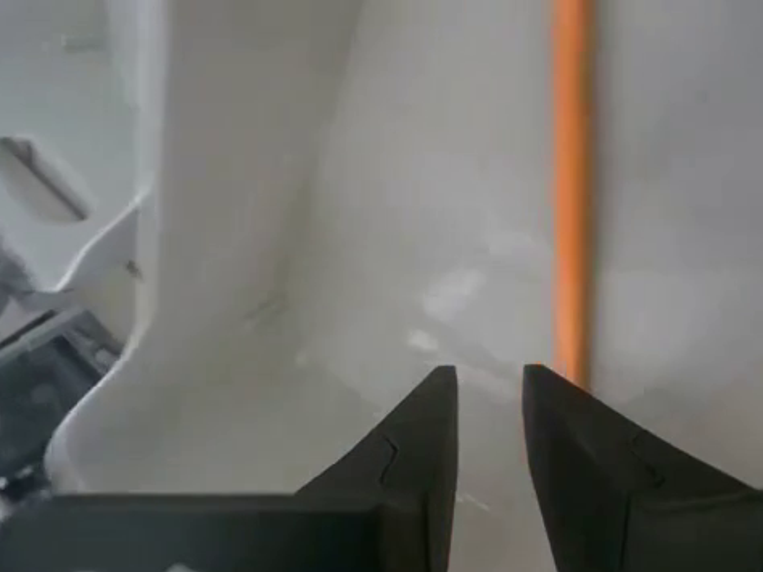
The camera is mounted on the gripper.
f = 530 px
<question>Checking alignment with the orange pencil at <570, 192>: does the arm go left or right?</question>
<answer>right</answer>
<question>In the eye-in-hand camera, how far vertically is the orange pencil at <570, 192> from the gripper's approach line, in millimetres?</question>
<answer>up: 33</answer>
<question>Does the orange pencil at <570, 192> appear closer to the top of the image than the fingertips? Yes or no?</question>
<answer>yes</answer>
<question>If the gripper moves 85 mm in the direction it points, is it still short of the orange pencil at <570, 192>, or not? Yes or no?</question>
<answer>no</answer>
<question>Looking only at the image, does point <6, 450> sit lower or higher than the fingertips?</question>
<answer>lower</answer>
